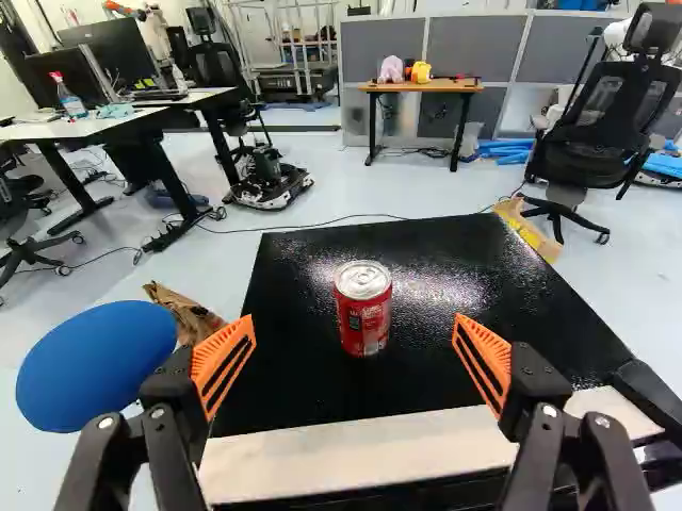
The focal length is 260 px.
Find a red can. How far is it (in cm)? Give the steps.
Location: (364, 314)
Edges: (336, 308), (390, 308)
Size in the image = 390 - 336 = 54 px
True size ~ 5.4 cm
Distance from the camera = focal length * true size / size in the image = 260 * 5.4 / 54 = 26.0 cm
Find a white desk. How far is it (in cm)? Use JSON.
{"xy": [90, 125], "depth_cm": 128.9}
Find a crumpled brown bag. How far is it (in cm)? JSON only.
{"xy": [183, 312], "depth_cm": 99.8}
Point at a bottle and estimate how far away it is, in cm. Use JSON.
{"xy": [70, 103], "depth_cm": 139.6}
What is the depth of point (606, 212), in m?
1.924
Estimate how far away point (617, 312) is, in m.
1.267
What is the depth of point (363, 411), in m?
0.254
